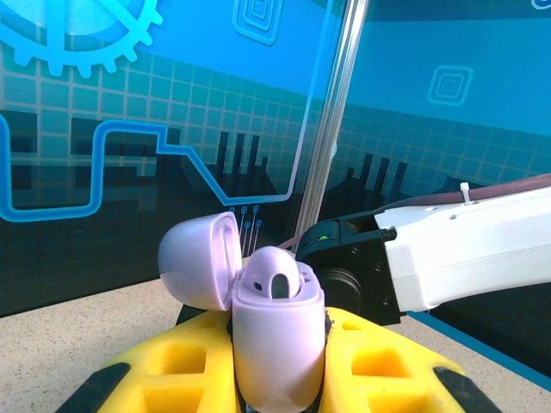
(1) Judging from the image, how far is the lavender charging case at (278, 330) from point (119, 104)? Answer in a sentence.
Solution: That's roughly 529 mm.
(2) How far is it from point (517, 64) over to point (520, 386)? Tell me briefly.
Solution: Approximately 557 mm.
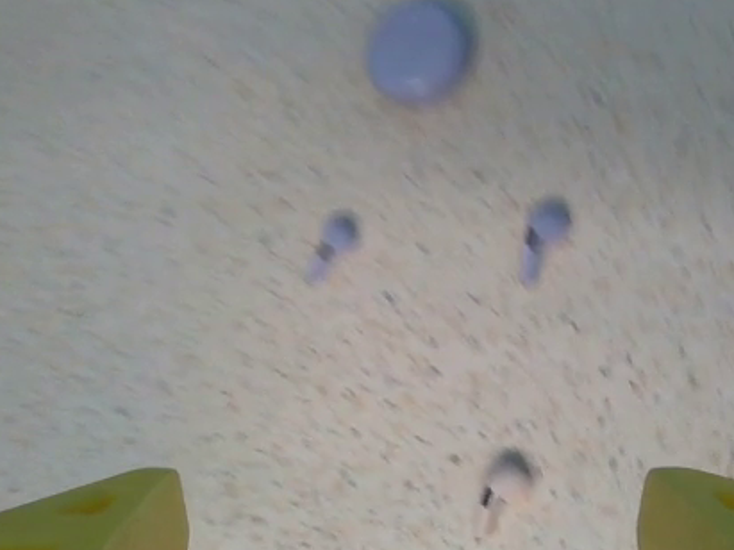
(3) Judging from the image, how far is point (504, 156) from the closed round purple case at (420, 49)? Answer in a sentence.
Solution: That's roughly 60 mm.
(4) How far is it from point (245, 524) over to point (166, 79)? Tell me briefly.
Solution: Approximately 238 mm.
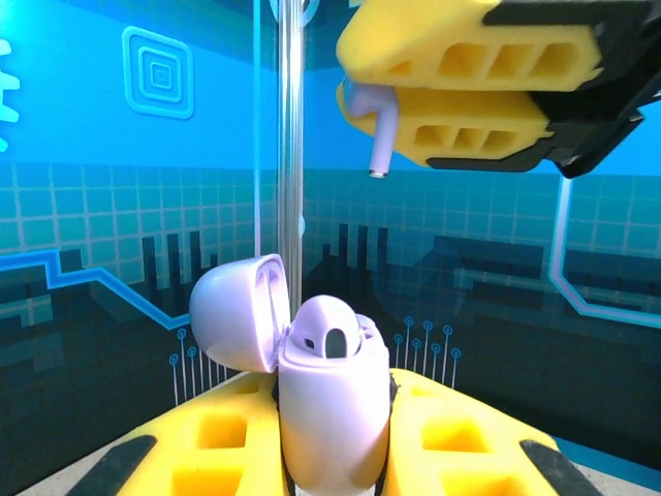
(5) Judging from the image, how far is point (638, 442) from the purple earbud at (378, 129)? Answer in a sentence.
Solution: That's roughly 701 mm.
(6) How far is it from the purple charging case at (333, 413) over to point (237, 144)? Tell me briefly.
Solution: Approximately 724 mm.
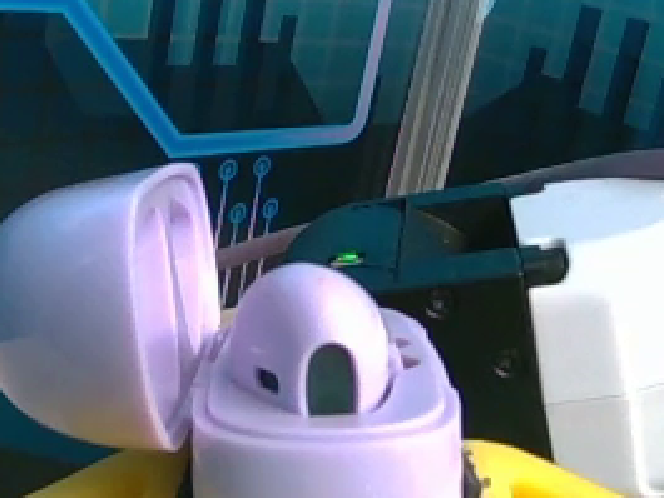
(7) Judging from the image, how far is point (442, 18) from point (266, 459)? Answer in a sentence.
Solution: That's roughly 841 mm.
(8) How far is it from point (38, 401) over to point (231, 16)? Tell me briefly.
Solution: Approximately 668 mm.
